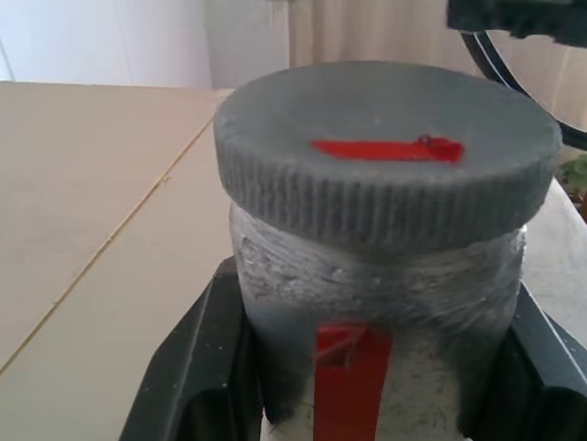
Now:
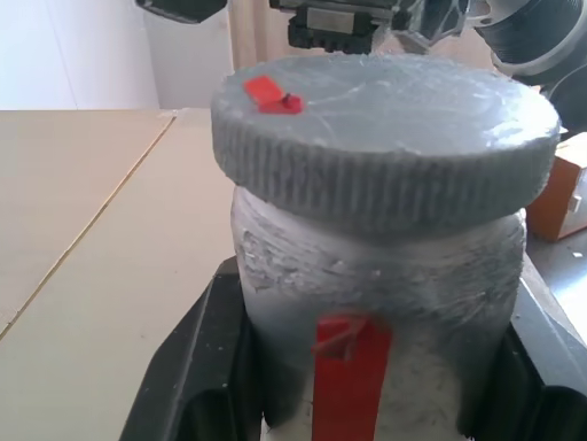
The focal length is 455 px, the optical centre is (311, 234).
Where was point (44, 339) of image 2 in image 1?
[87, 324]
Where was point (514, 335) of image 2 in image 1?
on the gripper
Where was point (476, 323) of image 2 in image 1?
on the gripper
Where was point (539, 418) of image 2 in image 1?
on the gripper
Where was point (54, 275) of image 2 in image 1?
[101, 257]
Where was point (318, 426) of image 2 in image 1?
on the gripper
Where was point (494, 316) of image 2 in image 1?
on the gripper
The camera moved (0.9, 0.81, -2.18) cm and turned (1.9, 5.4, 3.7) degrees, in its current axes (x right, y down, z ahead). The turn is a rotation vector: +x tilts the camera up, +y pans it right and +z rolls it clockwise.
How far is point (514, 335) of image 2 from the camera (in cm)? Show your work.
Match in image 1: it moves with the camera, so can't triangulate
Estimated depth ≈ 6.6 cm
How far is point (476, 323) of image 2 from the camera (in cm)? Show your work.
Match in image 1: it moves with the camera, so can't triangulate
Estimated depth ≈ 6.1 cm
